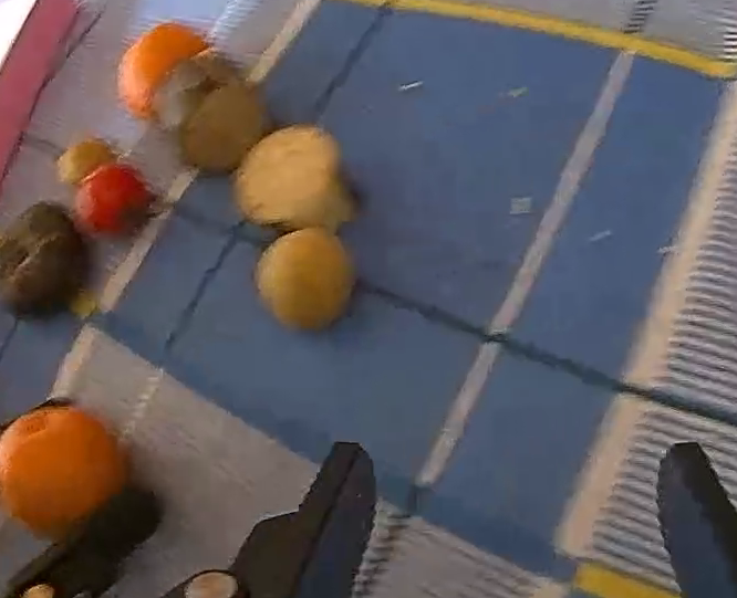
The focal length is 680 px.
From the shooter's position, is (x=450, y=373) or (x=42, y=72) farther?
(x=42, y=72)

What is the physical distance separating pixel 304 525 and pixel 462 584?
73 mm

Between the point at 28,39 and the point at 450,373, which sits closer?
the point at 450,373

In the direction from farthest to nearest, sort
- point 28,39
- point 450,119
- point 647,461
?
1. point 28,39
2. point 450,119
3. point 647,461

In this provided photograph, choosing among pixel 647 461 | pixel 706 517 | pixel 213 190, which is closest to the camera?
pixel 706 517

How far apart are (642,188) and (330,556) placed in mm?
134

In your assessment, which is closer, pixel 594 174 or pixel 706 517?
pixel 706 517

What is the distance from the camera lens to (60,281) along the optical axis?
22.0cm

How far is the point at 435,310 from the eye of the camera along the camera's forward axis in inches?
7.21

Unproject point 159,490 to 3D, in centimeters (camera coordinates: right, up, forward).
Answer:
(-6.4, -5.6, 19.1)

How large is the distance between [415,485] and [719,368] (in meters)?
0.081

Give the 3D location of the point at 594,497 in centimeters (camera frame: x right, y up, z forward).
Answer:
(5.1, -4.7, 14.8)

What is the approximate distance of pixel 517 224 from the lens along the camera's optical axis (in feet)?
0.607

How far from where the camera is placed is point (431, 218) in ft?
0.642

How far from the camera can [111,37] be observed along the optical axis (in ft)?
0.986

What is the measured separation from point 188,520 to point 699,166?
0.176 m

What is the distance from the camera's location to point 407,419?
0.173m

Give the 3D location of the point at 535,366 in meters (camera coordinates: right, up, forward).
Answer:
(0.042, -0.017, 0.167)

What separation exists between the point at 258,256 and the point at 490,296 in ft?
0.251

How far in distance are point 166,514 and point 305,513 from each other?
0.354 feet

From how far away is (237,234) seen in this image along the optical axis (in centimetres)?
22.0

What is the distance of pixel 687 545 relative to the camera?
88 mm

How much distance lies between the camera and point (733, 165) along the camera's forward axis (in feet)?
0.548
